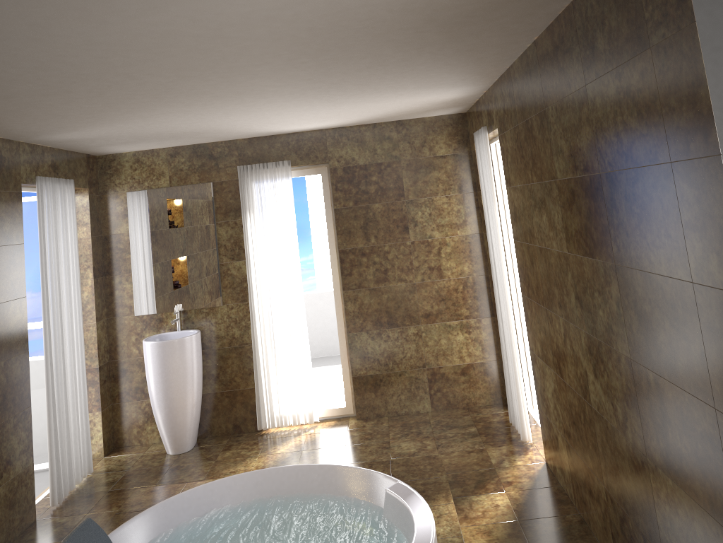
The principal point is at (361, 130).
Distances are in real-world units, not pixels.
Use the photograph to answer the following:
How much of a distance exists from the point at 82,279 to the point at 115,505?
71.1 inches

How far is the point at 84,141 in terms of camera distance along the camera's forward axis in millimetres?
4612

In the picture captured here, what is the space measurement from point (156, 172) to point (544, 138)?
3.64 metres

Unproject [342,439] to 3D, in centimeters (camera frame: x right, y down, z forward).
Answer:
(-15, 241, 477)

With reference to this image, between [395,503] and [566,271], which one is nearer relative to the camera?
[566,271]

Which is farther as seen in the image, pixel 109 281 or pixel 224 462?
pixel 109 281

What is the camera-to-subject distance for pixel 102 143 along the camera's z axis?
4.81 m

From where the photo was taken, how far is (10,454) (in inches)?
150

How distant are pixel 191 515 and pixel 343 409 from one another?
6.21 ft

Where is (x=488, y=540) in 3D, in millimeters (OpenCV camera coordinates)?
(652, 2105, 3140)

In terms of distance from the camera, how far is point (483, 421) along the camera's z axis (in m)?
4.81

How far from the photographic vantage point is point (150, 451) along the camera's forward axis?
4.99 metres

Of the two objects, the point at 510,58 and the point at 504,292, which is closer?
the point at 510,58

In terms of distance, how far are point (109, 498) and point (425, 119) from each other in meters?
3.71

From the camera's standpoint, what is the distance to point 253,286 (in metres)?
5.29

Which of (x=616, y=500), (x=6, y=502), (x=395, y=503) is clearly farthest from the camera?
(x=6, y=502)

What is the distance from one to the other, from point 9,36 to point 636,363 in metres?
2.58

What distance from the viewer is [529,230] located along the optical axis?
145 inches

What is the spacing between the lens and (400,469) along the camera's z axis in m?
3.81

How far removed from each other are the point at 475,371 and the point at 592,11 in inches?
150

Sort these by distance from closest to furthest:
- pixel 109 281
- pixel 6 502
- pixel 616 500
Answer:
pixel 616 500
pixel 6 502
pixel 109 281

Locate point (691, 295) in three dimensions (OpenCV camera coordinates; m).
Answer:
(0.98, 0.49, 1.82)

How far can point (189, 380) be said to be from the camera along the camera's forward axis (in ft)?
16.0
